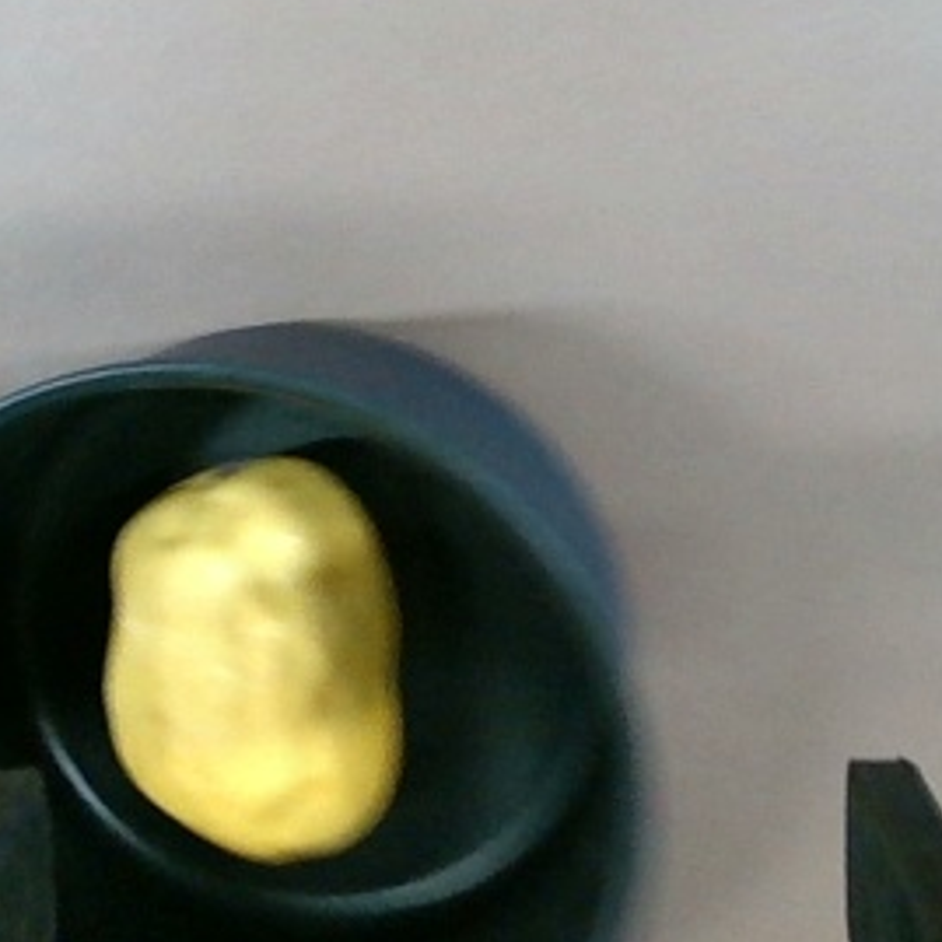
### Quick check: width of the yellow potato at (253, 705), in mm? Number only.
64

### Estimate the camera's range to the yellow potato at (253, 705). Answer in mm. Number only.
285

